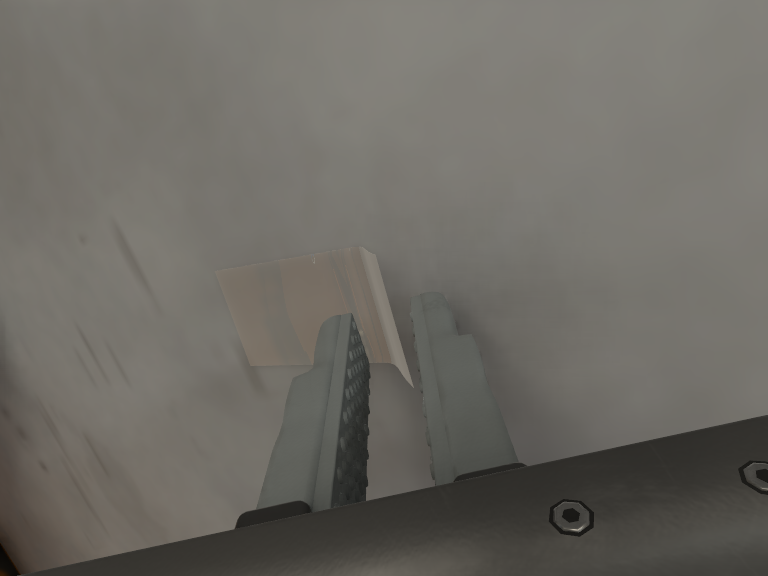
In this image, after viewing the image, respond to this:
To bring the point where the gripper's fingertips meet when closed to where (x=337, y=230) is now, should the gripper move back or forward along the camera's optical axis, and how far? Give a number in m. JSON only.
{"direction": "forward", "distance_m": 0.023}

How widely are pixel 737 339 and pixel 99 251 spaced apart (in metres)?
0.267

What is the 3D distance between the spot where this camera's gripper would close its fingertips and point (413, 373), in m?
0.036

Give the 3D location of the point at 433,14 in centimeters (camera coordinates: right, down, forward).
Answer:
(1.4, -7.5, 13.4)

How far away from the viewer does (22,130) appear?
0.241 metres

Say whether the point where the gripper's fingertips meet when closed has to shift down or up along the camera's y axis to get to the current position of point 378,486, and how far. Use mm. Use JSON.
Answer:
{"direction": "down", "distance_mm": 73}

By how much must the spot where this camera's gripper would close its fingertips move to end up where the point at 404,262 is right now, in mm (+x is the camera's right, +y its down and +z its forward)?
(5, -22, 15)

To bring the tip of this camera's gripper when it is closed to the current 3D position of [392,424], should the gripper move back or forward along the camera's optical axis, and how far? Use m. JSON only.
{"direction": "forward", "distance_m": 0.044}

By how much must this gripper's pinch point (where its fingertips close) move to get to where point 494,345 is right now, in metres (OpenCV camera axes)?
(0.035, 0.006, 0.010)

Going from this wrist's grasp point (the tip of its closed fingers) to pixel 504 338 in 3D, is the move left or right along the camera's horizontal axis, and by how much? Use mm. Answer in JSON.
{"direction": "right", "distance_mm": 38}

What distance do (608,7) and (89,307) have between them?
0.278m

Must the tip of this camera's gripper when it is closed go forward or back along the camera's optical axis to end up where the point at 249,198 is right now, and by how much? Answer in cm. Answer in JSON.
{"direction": "forward", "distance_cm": 3.7}

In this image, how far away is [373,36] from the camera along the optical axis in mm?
144

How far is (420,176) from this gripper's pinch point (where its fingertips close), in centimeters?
4.9

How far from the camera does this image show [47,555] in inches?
18.46

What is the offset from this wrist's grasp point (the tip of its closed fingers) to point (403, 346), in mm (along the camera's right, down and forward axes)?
(6, 8, 28)

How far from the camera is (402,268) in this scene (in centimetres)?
16.8

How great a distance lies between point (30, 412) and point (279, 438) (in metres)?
0.360

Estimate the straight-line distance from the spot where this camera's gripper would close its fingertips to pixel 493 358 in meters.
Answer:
0.038

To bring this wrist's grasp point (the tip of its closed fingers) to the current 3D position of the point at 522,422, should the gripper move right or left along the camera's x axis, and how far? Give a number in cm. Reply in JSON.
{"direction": "right", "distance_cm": 4.6}
